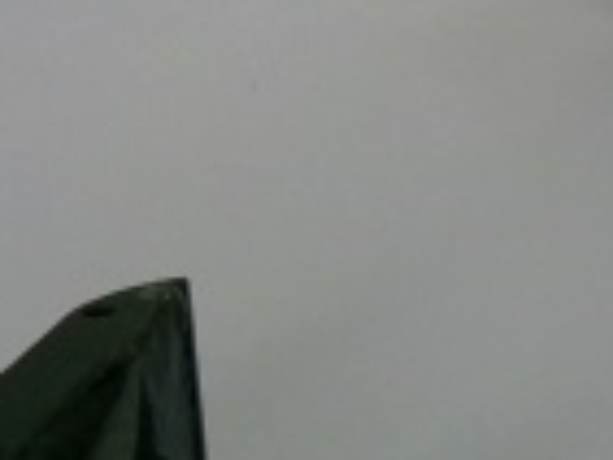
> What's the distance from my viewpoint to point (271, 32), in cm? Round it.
35 cm
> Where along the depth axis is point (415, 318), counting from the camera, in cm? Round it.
26 cm
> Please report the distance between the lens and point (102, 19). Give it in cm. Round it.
36 cm
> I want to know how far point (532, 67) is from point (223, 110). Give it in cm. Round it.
11 cm
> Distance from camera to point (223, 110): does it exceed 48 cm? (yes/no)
no
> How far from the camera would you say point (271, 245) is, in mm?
283 mm
